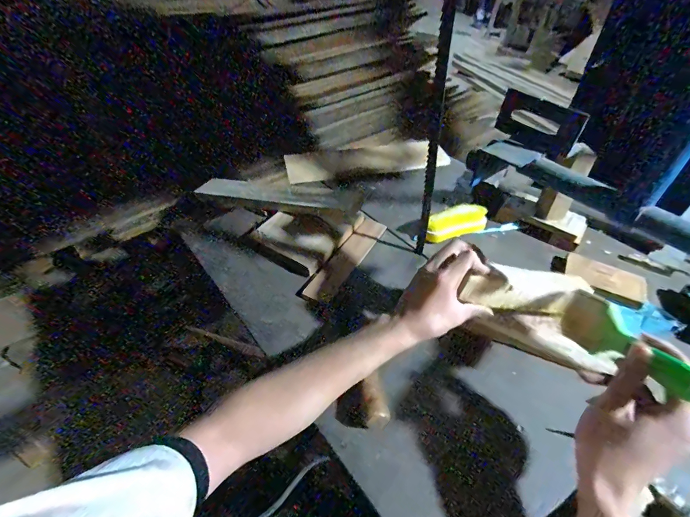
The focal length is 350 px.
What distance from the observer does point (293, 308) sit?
0.554 m

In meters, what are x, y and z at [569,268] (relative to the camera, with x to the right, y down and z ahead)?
(0.383, 0.017, 0.602)

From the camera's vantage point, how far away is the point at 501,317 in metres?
0.489

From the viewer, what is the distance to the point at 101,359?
0.291 metres

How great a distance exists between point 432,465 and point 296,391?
17.9cm

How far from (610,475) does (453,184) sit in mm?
616

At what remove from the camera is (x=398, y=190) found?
0.709 metres

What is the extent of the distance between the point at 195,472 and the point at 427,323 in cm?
28.6

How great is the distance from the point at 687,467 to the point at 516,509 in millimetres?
251

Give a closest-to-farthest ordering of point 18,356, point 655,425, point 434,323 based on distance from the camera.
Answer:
point 18,356 < point 655,425 < point 434,323

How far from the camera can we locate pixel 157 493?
0.969ft

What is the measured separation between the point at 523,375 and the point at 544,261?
0.252m

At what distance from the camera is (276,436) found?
1.337 ft

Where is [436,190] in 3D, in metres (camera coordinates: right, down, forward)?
(0.200, -0.149, 0.773)

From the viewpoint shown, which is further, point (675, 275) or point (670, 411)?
point (675, 275)

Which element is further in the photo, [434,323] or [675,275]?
[675,275]

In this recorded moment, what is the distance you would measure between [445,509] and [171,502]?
275 millimetres

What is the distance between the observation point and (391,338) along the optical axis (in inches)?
17.08

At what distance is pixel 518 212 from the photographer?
689 millimetres

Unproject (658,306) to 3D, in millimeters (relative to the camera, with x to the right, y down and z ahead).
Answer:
(485, 74, 546)

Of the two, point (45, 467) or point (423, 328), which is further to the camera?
point (423, 328)

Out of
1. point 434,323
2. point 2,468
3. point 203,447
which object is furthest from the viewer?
point 434,323

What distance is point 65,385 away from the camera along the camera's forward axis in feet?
0.893
